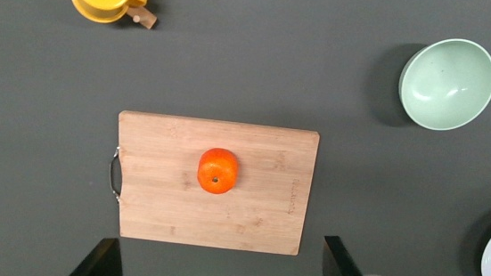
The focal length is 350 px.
The real width of the orange @ 217,172 is roughly 2.3 inches.
